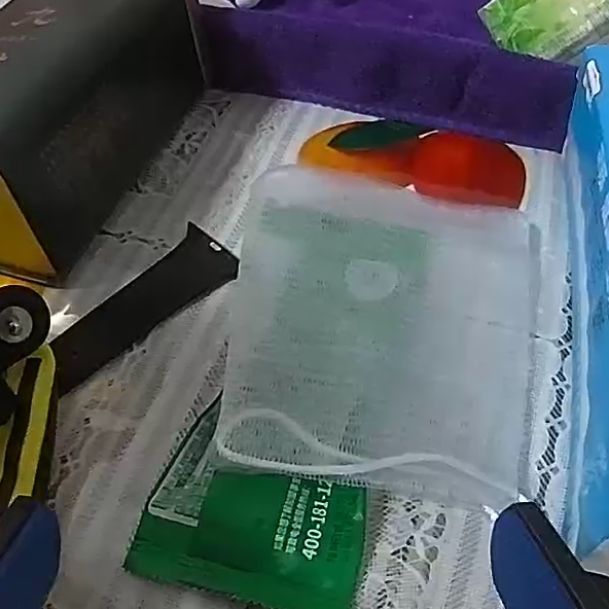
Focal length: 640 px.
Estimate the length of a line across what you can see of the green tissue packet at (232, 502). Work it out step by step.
Physical span ≈ 5.3 cm
Edges: (157, 482), (364, 538)
Span in the image = √((364 − 157)² + (538 − 482)²) = 214 px
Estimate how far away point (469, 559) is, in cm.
14.1
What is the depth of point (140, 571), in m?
0.14
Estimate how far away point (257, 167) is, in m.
0.23
